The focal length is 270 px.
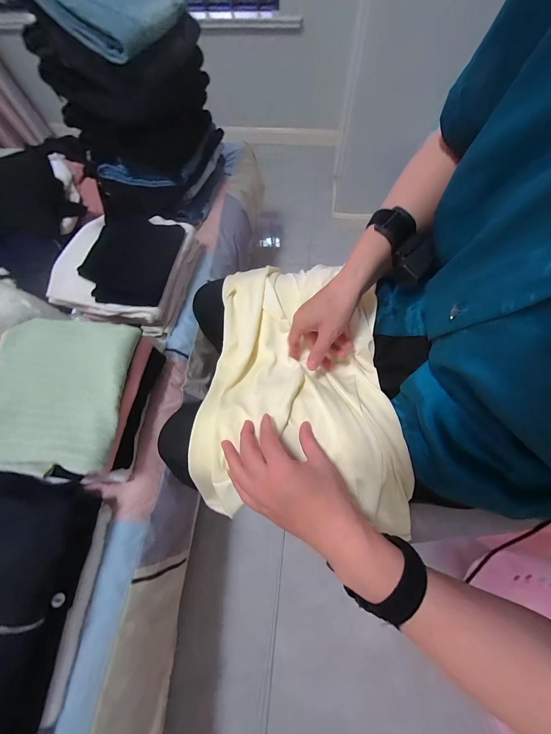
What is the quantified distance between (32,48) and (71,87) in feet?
0.26

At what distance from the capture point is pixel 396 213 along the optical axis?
0.30 metres

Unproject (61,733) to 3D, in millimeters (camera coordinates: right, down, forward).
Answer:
(-273, 468, 344)

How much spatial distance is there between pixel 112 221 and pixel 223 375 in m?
0.51

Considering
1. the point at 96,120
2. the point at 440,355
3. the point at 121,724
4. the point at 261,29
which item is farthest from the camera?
the point at 261,29

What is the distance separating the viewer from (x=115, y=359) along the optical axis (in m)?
0.44

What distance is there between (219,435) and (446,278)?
299 mm

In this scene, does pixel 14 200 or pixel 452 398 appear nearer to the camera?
pixel 452 398

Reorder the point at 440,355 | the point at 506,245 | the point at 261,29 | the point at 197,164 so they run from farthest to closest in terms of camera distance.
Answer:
1. the point at 261,29
2. the point at 197,164
3. the point at 440,355
4. the point at 506,245

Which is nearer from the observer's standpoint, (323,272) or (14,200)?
(323,272)

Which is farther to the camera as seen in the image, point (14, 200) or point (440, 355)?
point (14, 200)

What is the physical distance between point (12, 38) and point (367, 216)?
2.13m

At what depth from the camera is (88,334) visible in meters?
0.47

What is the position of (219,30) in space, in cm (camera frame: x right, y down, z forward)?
(-25.4, -153.1, 122.3)

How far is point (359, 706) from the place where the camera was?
0.67m

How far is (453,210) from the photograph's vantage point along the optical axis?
0.847ft

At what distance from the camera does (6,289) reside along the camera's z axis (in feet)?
1.84

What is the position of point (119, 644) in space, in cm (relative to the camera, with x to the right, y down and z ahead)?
(-23.1, 41.1, 39.8)

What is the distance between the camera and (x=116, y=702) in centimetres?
38.6

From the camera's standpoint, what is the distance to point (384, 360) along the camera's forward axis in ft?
1.18

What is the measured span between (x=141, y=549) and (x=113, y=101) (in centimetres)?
86.0

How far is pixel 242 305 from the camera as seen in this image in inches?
17.30

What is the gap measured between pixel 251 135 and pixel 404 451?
1937 millimetres
